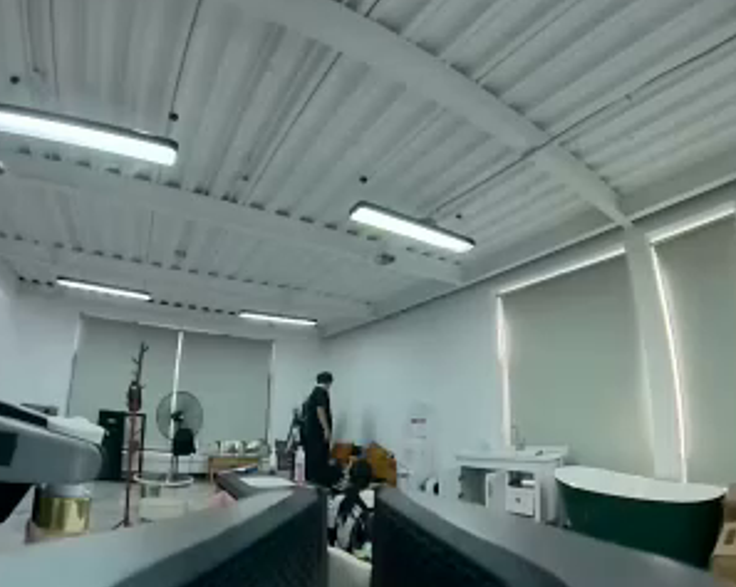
Q1. Work out how far the surface at (526, 295) is from the camera's viewpoint.
(1) 14.86 meters
(2) 7.79 meters
(3) 4.08 meters
A1. (3)

Q2. Work out how far the surface at (179, 226) is from the camera's viewpoint.
(1) 2.11 meters
(2) 3.49 meters
(3) 1.27 meters
A2. (2)

Q3. Work out how far the surface at (167, 392) is from the camera's viewpoint.
(1) 10.65 meters
(2) 5.61 meters
A3. (2)

Q4. Work out how far the surface at (551, 85) is from the camera's viewpoint.
(1) 1.05 meters
(2) 1.99 meters
A4. (2)

